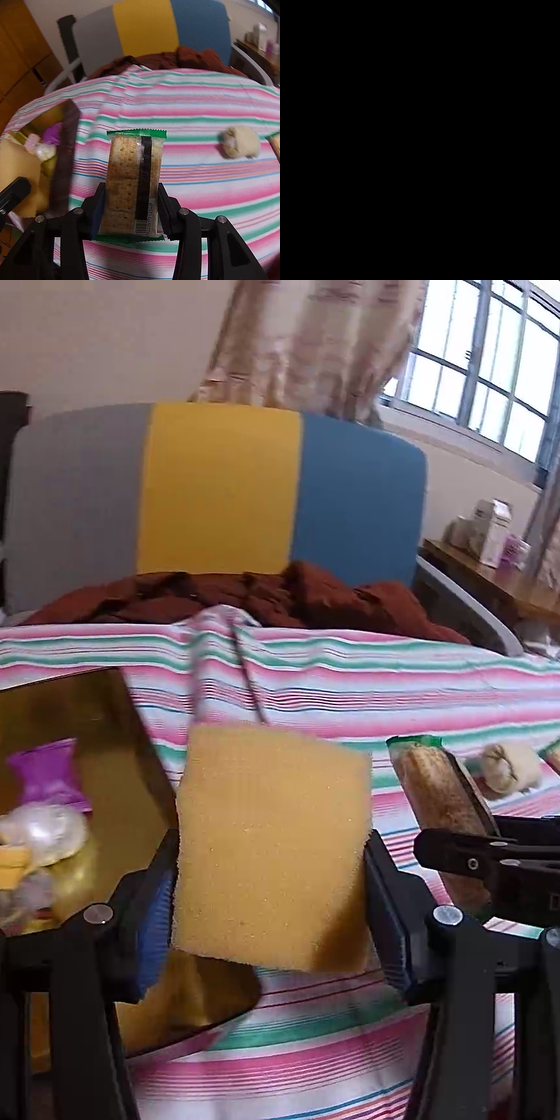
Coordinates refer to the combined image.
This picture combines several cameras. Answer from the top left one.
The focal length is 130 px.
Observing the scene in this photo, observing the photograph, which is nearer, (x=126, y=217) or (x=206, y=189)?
(x=126, y=217)

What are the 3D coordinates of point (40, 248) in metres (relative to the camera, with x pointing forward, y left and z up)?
(0.033, 0.048, -0.052)

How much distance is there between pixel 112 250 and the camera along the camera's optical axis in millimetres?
144

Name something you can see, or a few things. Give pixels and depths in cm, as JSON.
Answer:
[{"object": "cracker packet", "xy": [133, 179], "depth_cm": 10.6}, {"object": "striped tablecloth", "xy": [195, 112], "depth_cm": 26.6}, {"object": "box", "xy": [66, 151], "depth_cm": 22.9}, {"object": "cream rolled cloth", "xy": [239, 145], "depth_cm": 17.5}]

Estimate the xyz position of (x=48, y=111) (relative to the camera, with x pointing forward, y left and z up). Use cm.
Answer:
(32.7, 27.3, 9.4)

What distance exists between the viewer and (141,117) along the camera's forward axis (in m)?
0.281

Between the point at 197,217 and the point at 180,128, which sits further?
the point at 180,128

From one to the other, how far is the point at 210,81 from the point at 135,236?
402 millimetres

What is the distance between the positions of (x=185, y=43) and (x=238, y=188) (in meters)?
0.854

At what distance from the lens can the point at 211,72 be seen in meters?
0.339

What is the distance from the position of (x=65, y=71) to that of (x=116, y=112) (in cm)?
79.8

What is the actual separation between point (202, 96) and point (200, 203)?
24.6cm

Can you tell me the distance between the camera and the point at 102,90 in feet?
1.275

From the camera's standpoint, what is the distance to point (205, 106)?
0.894 feet

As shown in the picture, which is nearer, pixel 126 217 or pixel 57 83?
pixel 126 217

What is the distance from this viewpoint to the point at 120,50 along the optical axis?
774 millimetres

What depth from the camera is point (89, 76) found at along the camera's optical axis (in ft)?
2.307

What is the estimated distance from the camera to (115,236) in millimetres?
83
